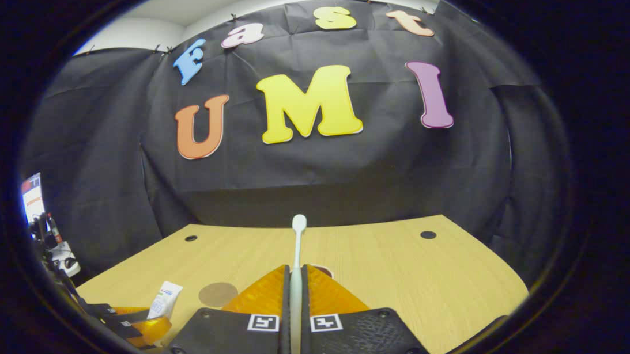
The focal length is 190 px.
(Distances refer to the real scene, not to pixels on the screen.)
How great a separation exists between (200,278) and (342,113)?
713mm

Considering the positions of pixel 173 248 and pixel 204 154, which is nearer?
pixel 173 248

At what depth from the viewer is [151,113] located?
2.185ft

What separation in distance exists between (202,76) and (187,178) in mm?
597

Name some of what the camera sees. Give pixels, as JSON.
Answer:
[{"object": "toothbrush", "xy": [297, 252]}]

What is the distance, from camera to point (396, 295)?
26.7cm

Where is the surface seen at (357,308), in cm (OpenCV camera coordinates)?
(2.6, 7.8, 7.4)

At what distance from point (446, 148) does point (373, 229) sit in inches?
17.01

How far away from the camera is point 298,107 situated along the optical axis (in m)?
0.63

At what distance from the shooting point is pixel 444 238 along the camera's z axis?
43.3 cm

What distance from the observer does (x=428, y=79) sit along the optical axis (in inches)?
19.97

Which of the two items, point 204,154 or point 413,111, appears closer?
point 413,111

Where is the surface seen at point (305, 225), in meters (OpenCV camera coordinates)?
(-0.010, 0.058, 0.189)

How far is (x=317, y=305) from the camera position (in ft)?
0.26

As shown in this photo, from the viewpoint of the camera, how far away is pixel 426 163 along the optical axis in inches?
22.68

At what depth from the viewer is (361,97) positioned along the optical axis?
58.9 centimetres

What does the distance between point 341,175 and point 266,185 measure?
271mm
